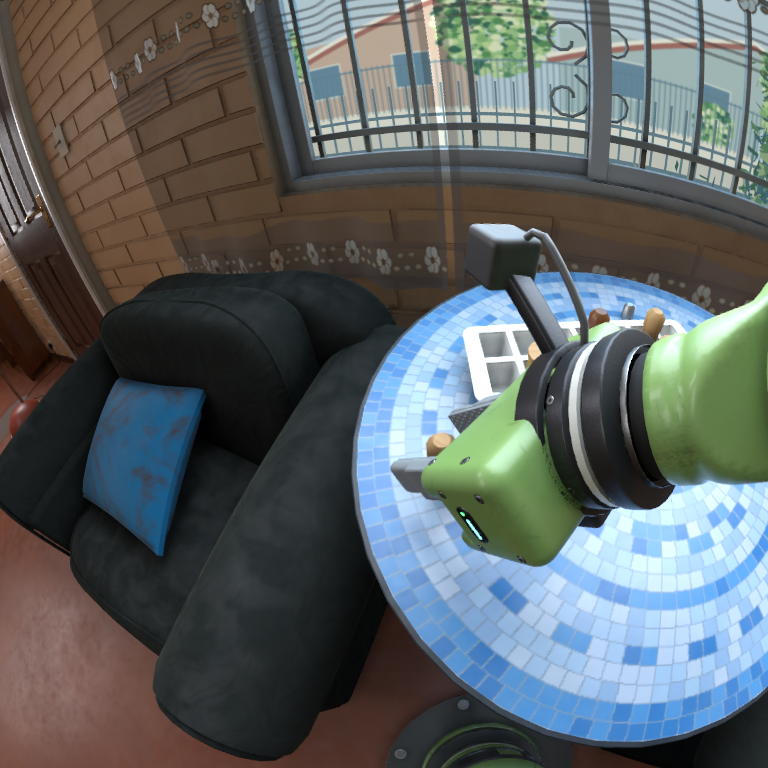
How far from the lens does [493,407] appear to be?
157 mm

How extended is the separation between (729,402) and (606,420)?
0.037m

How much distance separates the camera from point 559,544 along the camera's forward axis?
0.353 ft

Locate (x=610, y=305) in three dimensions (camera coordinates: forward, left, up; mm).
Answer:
(414, -300, 104)

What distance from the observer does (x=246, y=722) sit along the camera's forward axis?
221 mm

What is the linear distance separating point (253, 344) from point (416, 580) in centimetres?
38.1

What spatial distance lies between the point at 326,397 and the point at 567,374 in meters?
0.393

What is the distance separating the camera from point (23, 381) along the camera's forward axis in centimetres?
196.9

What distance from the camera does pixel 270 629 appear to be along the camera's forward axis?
11.20 inches

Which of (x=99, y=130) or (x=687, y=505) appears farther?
(x=99, y=130)

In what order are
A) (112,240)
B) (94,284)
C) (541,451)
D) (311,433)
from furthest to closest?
(94,284) > (112,240) > (311,433) > (541,451)

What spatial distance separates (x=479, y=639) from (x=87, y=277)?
1.614m

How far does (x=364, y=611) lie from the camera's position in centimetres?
59.9

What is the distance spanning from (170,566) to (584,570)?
60.3cm

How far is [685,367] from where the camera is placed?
0.074 meters

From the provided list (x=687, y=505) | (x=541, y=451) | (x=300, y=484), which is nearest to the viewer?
(x=541, y=451)

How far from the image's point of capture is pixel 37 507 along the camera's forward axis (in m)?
0.507

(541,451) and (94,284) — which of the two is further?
(94,284)

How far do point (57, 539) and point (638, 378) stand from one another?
0.999 m

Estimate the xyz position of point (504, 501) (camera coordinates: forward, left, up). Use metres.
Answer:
(0.105, -0.037, -0.036)

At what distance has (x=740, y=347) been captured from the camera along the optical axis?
2.37 inches

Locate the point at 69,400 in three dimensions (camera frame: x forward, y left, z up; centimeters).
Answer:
(61.5, 71.0, -3.7)

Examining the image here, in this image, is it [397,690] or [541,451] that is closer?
[541,451]
